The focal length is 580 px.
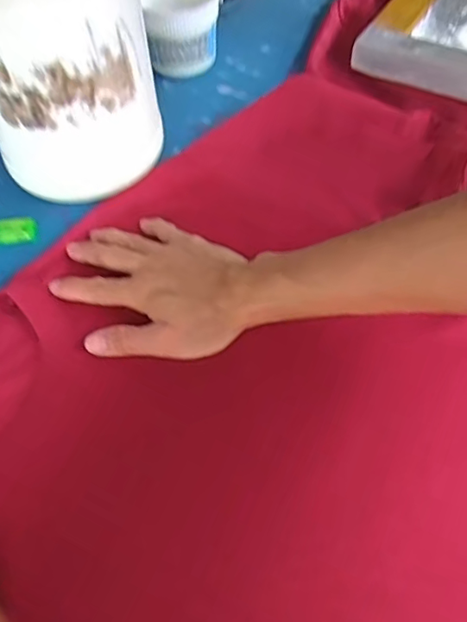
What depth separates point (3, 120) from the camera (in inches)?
18.44

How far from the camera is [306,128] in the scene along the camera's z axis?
0.557 meters

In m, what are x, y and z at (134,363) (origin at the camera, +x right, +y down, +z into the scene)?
(-0.072, 0.038, 0.421)

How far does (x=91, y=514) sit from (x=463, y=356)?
0.881 ft

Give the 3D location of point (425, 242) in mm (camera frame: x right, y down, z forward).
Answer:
(107, -38, 324)

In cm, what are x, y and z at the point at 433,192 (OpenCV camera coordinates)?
(16.4, -9.7, 47.8)

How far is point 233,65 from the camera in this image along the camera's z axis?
668 millimetres

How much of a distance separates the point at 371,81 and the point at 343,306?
0.364m

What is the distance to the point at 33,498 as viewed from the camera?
1.219 ft

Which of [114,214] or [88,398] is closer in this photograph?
[88,398]

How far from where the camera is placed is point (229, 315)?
1.368ft

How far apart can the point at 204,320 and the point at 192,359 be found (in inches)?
1.18

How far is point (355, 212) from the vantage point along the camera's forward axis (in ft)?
1.647

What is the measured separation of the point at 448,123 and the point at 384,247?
262 mm

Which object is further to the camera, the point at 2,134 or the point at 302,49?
the point at 302,49

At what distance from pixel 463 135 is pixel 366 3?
0.280m

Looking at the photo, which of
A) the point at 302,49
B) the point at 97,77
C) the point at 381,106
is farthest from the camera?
the point at 302,49

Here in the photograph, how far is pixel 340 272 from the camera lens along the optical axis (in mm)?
361

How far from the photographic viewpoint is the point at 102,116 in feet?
1.543

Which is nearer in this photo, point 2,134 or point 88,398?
point 88,398

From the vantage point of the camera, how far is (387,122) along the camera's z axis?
0.542 m

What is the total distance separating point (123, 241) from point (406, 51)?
0.360 m

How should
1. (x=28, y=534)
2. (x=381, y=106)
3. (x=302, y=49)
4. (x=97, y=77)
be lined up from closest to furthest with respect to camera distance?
(x=28, y=534), (x=97, y=77), (x=381, y=106), (x=302, y=49)
